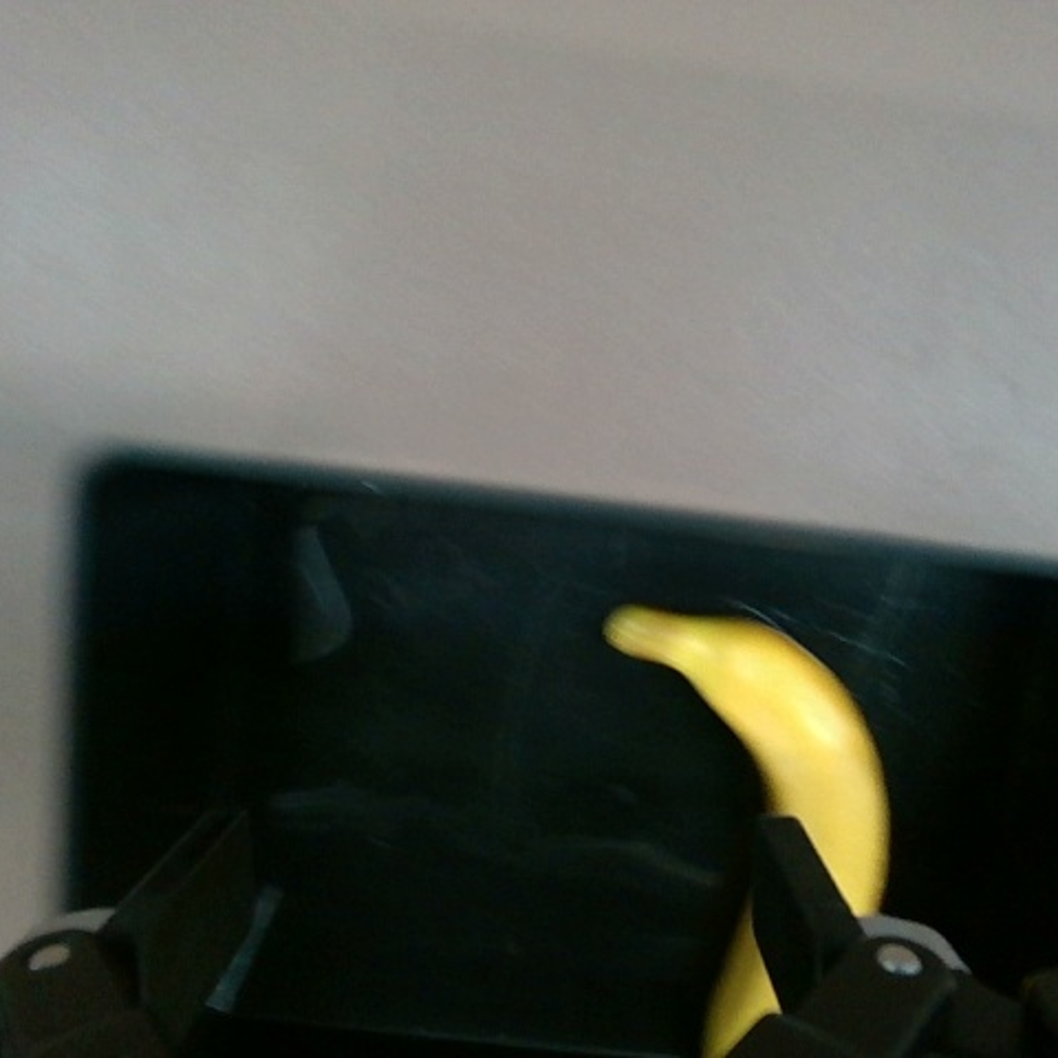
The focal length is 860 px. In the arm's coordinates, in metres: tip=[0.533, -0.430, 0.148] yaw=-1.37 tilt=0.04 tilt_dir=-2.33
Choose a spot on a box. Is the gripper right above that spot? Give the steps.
Box: at (177, 664)
Spot straight below the gripper: (518, 659)
Offset right in the image: about -0.111 m
Offset up in the image: about 0.008 m
Image right, in the arm's axes = (cos(yaw), sin(yaw)) = (cos(-1.37), sin(-1.37)) = (0.199, -0.980)
Image up, in the arm's axes = (-sin(yaw), cos(yaw)) = (0.980, 0.199)
Move = offset right * image right + offset up * image up = -0.111 * (0.199, -0.980) + 0.008 * (0.980, 0.199) = (-0.014, 0.110) m
Target = tip + move = (0.533, -0.430) + (-0.014, 0.110) = (0.519, -0.320) m
Distance to move = sqrt((-0.014)^2 + 0.110^2) = 0.111 m
Lined up (within 0.02 m)? 0.111 >= 0.02, so no
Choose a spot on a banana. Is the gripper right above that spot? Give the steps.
Banana: at (792, 730)
Spot straight below the gripper: (518, 659)
Offset right in the image: about 0.091 m
Offset up in the image: about -0.018 m
Image right, in the arm's axes = (cos(yaw), sin(yaw)) = (cos(-1.37), sin(-1.37)) = (0.199, -0.980)
Image up, in the arm's axes = (-sin(yaw), cos(yaw)) = (0.980, 0.199)
Move = offset right * image right + offset up * image up = 0.091 * (0.199, -0.980) + (-0.018) * (0.980, 0.199) = (0.000, -0.093) m
Target = tip + move = (0.533, -0.430) + (0.000, -0.093) = (0.533, -0.523) m
Distance to move = sqrt(0.000^2 + (-0.093)^2) = 0.093 m
Lined up (within 0.02 m)? 0.093 >= 0.02, so no
